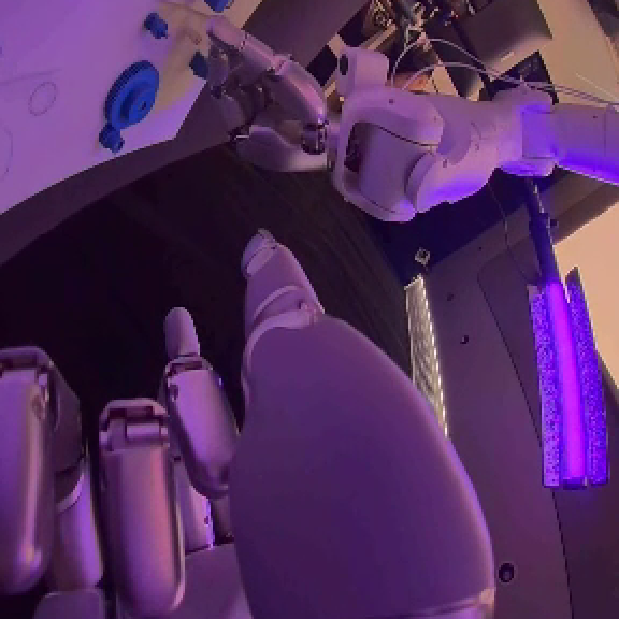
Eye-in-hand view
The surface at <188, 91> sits 33.3cm from the camera.
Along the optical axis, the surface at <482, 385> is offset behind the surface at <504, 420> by 23.8cm.
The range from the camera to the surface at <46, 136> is 16.3cm.
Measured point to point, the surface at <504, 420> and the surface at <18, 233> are 198.7cm apart.
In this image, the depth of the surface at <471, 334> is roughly 200.3cm.
